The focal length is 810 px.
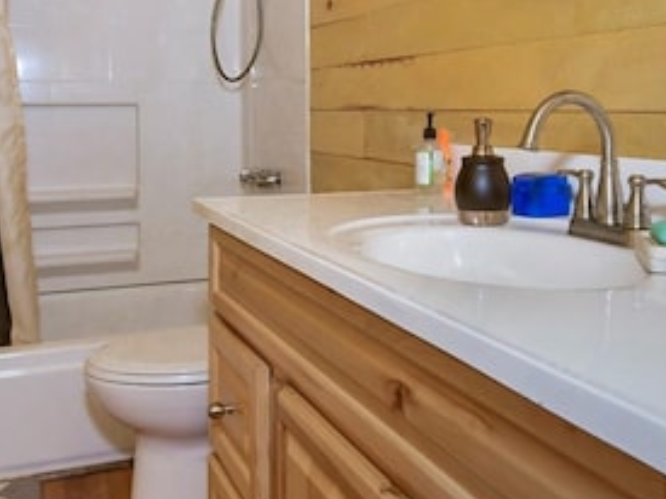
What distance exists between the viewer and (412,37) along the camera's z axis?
5.84 feet

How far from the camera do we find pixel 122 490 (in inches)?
89.4

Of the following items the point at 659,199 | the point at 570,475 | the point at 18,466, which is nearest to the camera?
the point at 570,475

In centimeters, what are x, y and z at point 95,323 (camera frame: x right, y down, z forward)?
(-85, 25, 297)

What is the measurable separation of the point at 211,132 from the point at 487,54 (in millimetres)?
1730

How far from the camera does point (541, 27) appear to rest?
4.49ft

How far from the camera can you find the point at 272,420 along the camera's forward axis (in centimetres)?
124

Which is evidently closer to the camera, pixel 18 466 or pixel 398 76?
pixel 398 76

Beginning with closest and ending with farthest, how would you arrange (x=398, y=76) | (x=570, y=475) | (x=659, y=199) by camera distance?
(x=570, y=475)
(x=659, y=199)
(x=398, y=76)

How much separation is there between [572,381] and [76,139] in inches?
104

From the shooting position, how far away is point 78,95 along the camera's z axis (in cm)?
287

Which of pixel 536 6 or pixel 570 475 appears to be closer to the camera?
pixel 570 475

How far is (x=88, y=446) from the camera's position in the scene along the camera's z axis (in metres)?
2.36

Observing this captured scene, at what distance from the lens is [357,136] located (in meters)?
2.10

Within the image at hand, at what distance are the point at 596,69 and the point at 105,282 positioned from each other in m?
2.18

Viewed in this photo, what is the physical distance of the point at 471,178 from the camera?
1213 mm

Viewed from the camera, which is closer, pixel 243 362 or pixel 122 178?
pixel 243 362

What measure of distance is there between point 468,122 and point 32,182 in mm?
1823

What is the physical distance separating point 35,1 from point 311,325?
7.29 feet

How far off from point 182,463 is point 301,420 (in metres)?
0.96

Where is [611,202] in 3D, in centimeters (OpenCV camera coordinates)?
(38, -7, 112)

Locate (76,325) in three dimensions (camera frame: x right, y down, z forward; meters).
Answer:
(-0.91, 0.26, 2.95)

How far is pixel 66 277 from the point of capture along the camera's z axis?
9.69 ft
